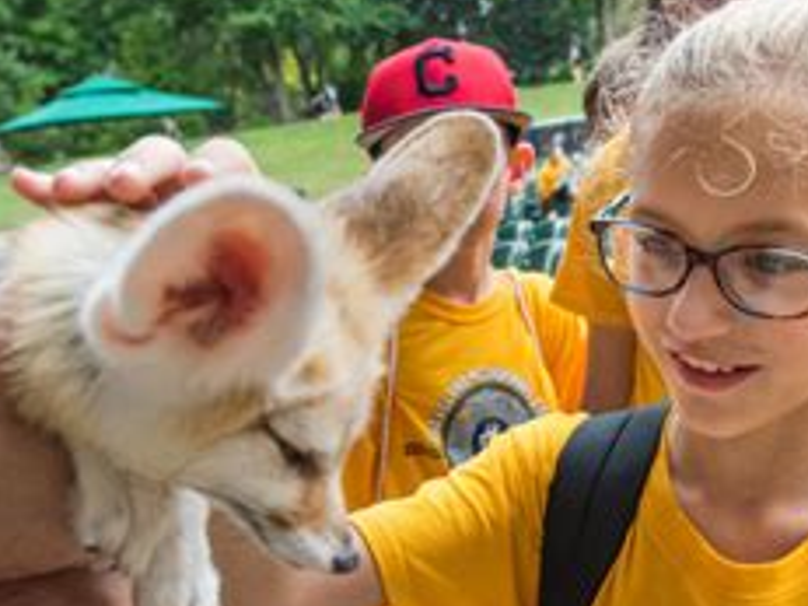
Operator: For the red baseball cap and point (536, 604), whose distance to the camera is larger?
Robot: the red baseball cap
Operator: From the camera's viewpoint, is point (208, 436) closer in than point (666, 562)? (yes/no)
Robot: yes
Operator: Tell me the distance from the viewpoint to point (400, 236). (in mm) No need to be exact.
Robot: 747 mm
